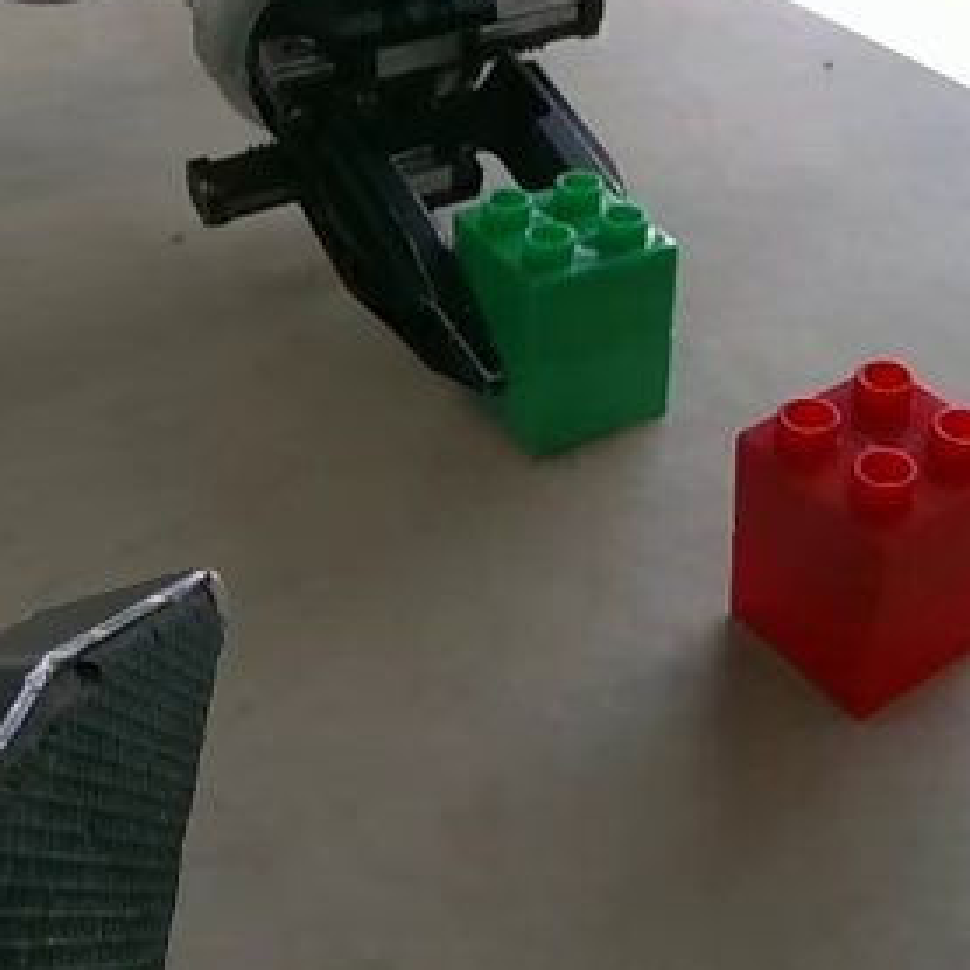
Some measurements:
the green cube near column 576, row 271 real width = 34 millimetres
lens-to-green cube near column 576, row 271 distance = 237 millimetres
line length the red cube near column 877, row 492 to the green cube near column 576, row 271 = 75 millimetres
